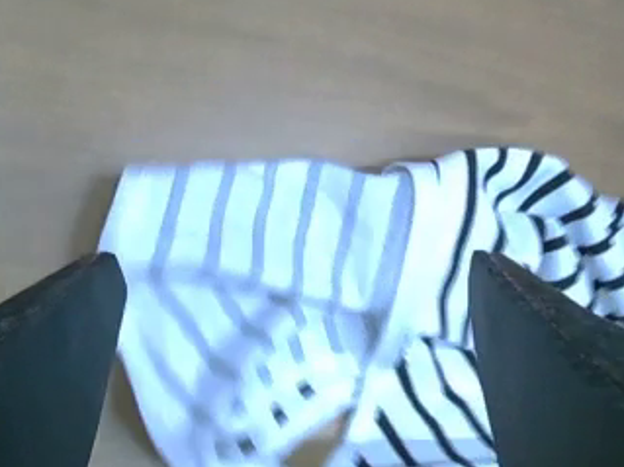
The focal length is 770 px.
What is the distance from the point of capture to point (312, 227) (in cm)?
30.7

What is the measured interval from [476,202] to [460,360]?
0.070m

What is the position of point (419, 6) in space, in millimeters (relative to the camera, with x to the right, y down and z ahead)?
(49, -103, 340)

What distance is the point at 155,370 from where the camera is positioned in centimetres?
27.6

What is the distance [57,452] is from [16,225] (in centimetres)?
15.7

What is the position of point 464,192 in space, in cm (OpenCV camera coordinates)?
(6.7, -1.8, 33.3)

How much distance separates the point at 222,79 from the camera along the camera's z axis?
29.4 centimetres

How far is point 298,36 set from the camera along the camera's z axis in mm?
310

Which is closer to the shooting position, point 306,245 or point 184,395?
point 184,395

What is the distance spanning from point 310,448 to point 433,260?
0.303 ft

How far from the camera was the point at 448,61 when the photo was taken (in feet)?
1.142

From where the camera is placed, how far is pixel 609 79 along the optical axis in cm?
40.1

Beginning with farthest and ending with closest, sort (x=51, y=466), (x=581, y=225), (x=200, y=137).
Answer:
1. (x=581, y=225)
2. (x=200, y=137)
3. (x=51, y=466)

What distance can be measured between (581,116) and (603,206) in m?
0.048

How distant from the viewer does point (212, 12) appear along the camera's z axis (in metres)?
0.292

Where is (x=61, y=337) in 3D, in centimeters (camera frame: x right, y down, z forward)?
(-3.9, 1.6, 12.0)

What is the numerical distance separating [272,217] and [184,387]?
0.072 metres

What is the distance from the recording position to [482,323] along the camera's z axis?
0.140 m

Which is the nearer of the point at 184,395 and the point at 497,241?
the point at 184,395

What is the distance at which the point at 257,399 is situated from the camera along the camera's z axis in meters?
0.290

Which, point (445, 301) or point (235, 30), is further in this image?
point (445, 301)

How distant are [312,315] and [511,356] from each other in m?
0.189

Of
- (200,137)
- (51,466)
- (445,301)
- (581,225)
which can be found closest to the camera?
(51,466)
